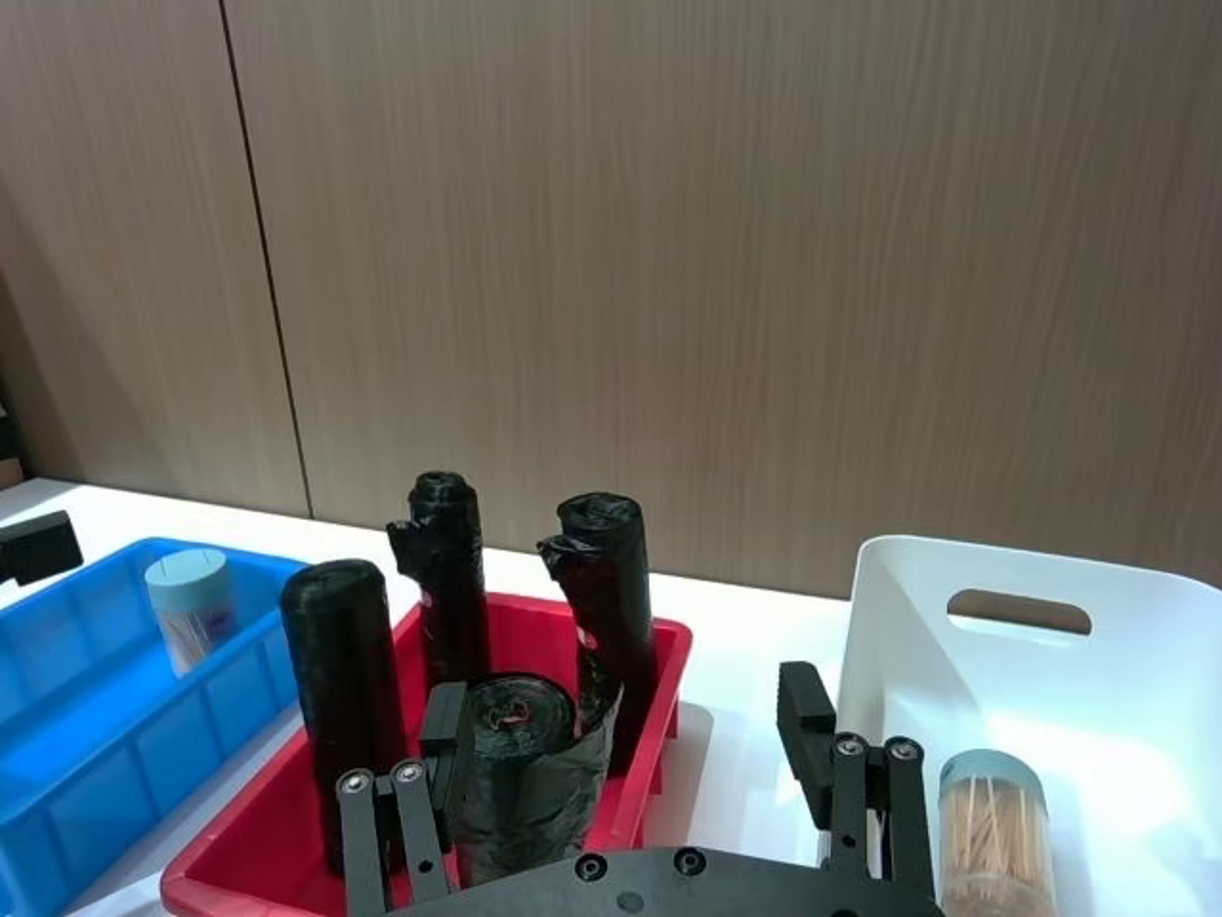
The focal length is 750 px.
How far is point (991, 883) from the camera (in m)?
0.331
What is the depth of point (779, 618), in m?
0.597
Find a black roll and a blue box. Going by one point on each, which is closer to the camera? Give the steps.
Black roll: at (333, 602), depth ≈ 31.8 cm
Blue box: at (163, 736), depth ≈ 39.6 cm
Compare the depths: 31.8 < 39.6
Answer: black roll
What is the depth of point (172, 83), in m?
0.627
